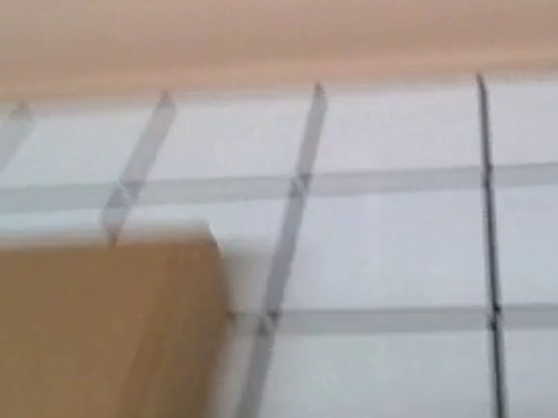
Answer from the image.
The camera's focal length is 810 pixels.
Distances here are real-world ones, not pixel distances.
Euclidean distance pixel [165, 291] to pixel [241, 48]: 0.272 m.
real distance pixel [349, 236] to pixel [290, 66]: 0.183 m.
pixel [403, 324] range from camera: 0.343 m.
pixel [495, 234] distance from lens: 0.375 m.
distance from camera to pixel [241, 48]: 0.548 m.
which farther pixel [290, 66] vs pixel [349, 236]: Pixel [290, 66].
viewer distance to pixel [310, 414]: 0.316 m.
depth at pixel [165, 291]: 0.314 m.
